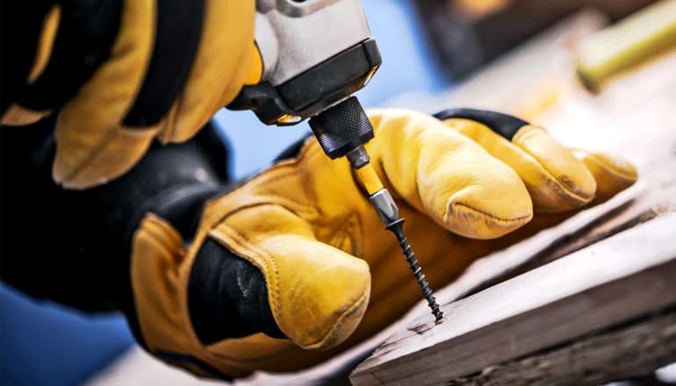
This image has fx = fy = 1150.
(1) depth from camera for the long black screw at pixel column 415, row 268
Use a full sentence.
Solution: Seen from the camera, the long black screw at pixel column 415, row 268 lies at a depth of 0.430 m.
